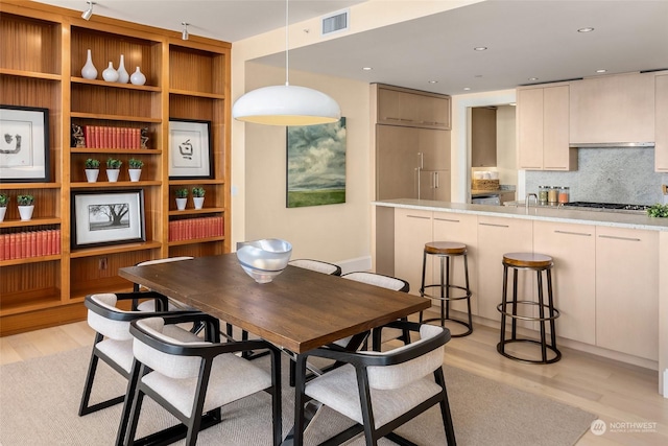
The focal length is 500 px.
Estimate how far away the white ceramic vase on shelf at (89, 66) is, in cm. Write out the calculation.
Opposite edges: (89, 49), (89, 79)
True size ≈ 26.2 cm
Size in the image = 79 - 49 = 30 px
Depth = focal length × true size / size in the image = 500 × 26.2 / 30 = 436.7 cm
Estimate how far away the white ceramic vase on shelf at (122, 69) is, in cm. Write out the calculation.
Opposite edges: (121, 54), (123, 83)
True size ≈ 26.2 cm
Size in the image = √((123 - 121)² + (83 - 54)²) = 29 px
Depth = focal length × true size / size in the image = 500 × 26.2 / 29 = 451.7 cm
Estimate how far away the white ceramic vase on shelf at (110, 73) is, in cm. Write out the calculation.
Opposite edges: (110, 61), (110, 82)
True size ≈ 17.9 cm
Size in the image = 82 - 61 = 21 px
Depth = focal length × true size / size in the image = 500 × 17.9 / 21 = 426.2 cm
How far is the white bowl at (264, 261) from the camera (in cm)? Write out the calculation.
Opposite edges: (236, 255), (291, 255)
True size ≈ 29.7 cm
Size in the image = 291 - 236 = 55 px
Depth = focal length × true size / size in the image = 500 × 29.7 / 55 = 270.0 cm
